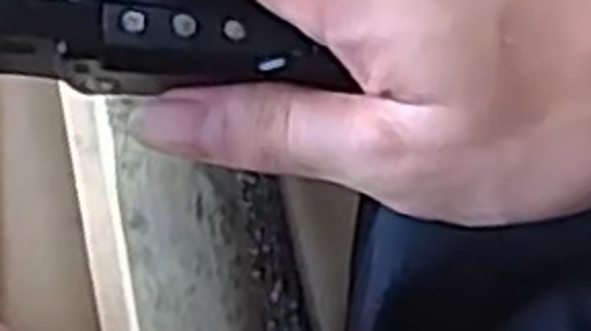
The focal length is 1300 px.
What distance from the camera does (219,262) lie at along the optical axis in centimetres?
31.2

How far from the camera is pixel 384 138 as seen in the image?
0.263 meters

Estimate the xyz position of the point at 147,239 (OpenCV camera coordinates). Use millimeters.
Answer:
(-35, 17, 307)

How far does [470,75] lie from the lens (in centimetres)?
25.3

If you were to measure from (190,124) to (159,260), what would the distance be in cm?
4.3

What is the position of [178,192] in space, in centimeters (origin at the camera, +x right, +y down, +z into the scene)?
(-2.8, 0.6, 31.3)

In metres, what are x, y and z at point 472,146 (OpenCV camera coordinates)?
(0.035, -0.004, 0.257)

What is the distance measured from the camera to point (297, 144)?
273mm

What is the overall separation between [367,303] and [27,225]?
0.292 ft

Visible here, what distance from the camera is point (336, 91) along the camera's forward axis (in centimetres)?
27.8

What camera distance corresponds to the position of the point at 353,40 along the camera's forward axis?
0.260 m

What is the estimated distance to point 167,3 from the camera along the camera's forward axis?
0.266m

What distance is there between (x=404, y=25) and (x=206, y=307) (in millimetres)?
92

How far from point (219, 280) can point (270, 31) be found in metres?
0.068

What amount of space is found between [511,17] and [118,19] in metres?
0.078

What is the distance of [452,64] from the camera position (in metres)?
0.253

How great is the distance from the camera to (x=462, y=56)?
0.828 ft

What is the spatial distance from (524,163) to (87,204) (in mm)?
124
